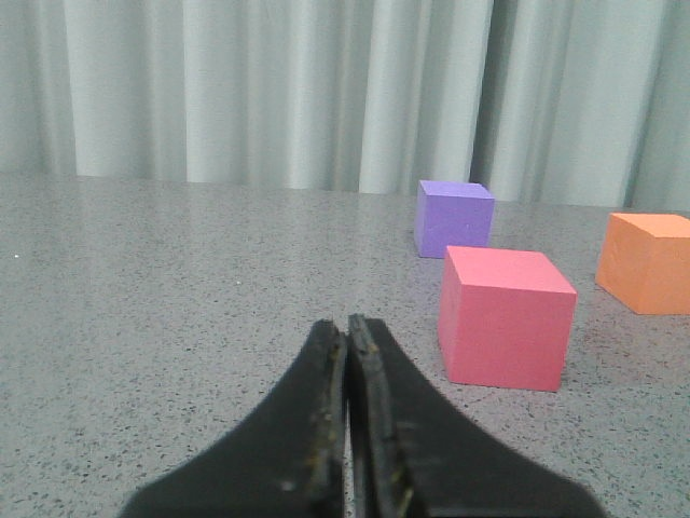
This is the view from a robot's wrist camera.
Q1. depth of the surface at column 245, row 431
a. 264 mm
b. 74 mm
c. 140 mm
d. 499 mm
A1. b.

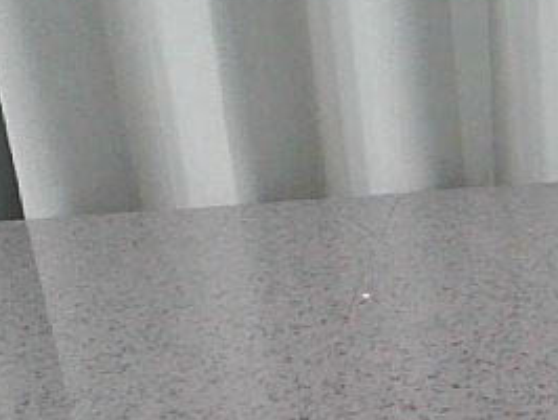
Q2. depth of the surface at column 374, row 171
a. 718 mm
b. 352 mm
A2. a.

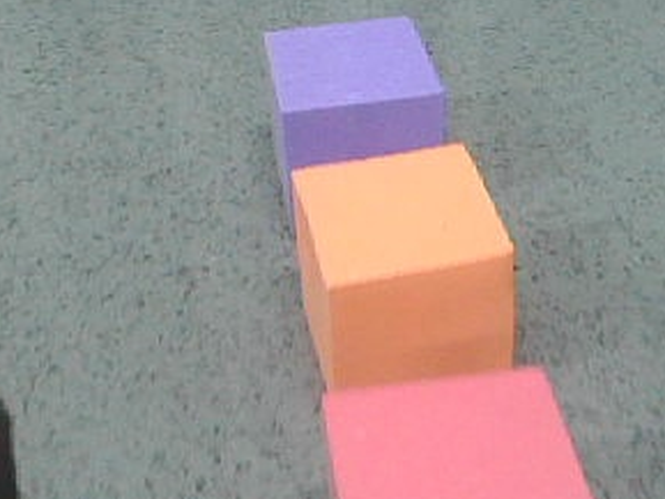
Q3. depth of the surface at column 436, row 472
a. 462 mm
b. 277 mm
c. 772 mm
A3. b.

